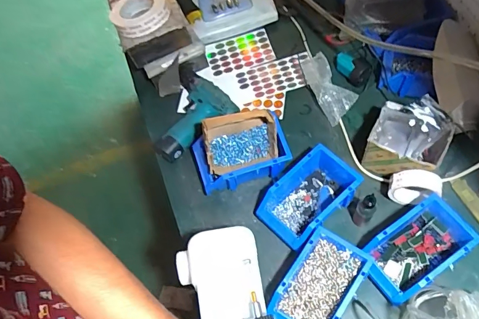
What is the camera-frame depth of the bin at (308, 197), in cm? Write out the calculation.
Edge pixels: (271, 231), (345, 162)
Real span parallel to the image plane ≈ 19.6 cm
Apparent span = √((345 − 271)² + (231 − 162)²) = 101 px
Focal length ≈ 390 px
Depth = focal length × real span / apparent span = 390 × 19.6 / 101 = 75.7 cm
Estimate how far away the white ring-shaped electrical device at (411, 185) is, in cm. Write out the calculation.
Edge pixels: (387, 189), (442, 183)
Real span parallel to the image plane ≈ 10.5 cm
Apparent span = √((442 − 387)² + (189 − 183)²) = 55 px
Depth = focal length × real span / apparent span = 390 × 10.5 / 55 = 74.5 cm
